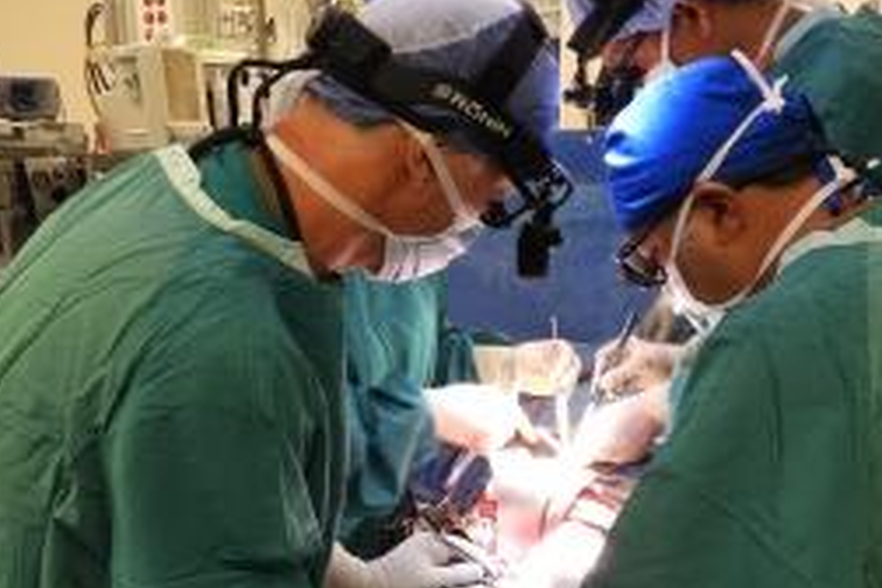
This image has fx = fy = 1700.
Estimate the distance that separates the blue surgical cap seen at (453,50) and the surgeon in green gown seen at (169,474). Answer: 0.54 metres.
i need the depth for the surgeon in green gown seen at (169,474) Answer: 1.52 metres.
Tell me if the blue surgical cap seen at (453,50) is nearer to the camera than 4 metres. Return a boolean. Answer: True
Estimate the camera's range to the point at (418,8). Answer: 1.72 metres.
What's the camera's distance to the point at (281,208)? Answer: 1.70 metres.
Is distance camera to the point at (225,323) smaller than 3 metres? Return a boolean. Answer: True
